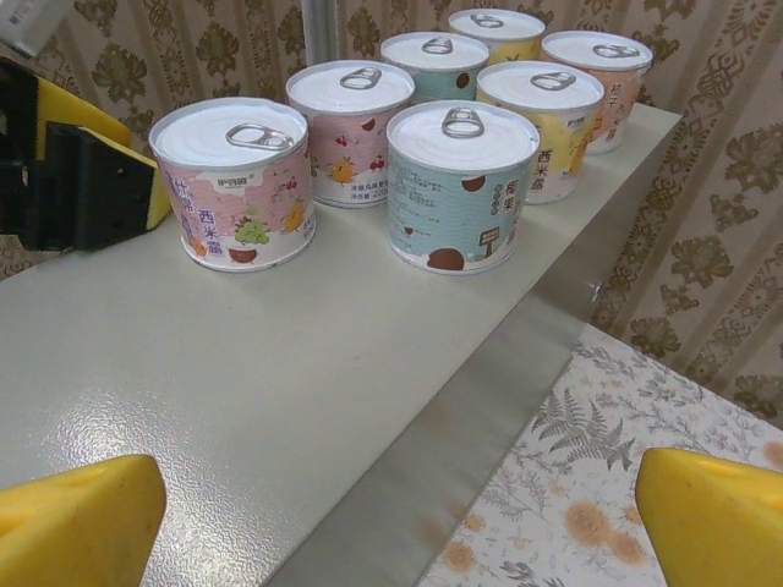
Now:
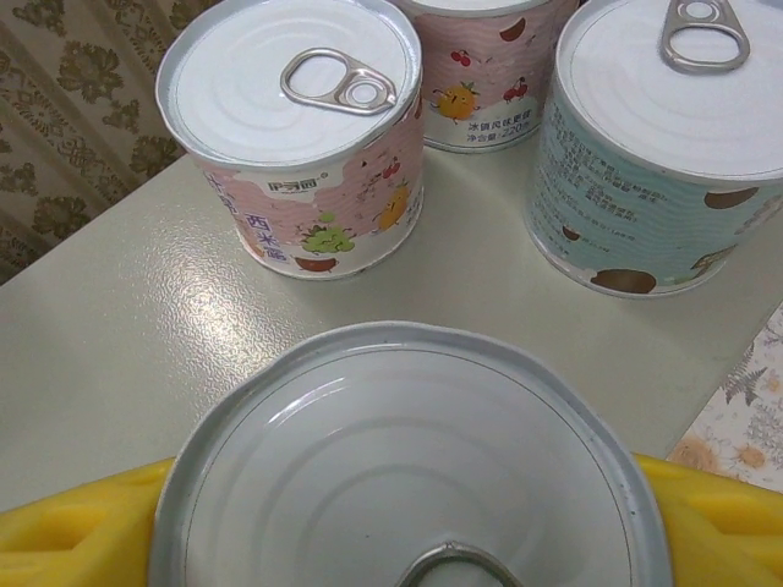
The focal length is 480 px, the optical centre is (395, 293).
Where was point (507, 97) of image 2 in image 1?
[372, 167]
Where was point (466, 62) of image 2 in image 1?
[345, 144]
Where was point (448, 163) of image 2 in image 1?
[338, 214]
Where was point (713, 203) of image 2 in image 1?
[468, 187]
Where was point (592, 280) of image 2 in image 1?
[428, 264]
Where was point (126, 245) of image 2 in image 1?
[100, 257]
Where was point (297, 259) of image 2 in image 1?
[230, 251]
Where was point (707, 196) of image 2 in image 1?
[463, 182]
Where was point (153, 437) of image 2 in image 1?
[108, 363]
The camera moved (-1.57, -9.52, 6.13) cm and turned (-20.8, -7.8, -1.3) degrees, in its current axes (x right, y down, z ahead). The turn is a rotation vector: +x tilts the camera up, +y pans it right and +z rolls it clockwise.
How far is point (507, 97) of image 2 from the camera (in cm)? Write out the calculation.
Same point in image 1: (372, 167)
Lens distortion: small
Corrected for the turn = (372, 167) rotated by (20.8, 7.8, 1.3) degrees = (446, -50)
Parallax in y = -50 − 97 = -147 px
Pixels from centre = -50 − 293 = -343 px
Depth = (focal length × move down − pixels from centre × move ahead) ÷ parallax = (480 × (-9.52) − (-343) × 6.13) ÷ (-147) = (-4569.6 − (-2102.59)) ÷ (-147) = -2467.01 ÷ (-147) = 16.8 cm
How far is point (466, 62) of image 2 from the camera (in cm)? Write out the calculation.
Same point in image 1: (345, 144)
Lens distortion: small
Corrected for the turn = (345, 144) rotated by (20.8, 7.8, 1.3) degrees = (414, -82)
Parallax in y = -82 − 62 = -144 px
Pixels from centre = -82 − 293 = -375 px
Depth = (focal length × move down − pixels from centre × move ahead) ÷ parallax = (480 × (-9.52) − (-375) × 6.13) ÷ (-144) = (-4569.6 − (-2298.75)) ÷ (-144) = -2270.85 ÷ (-144) = 15.8 cm
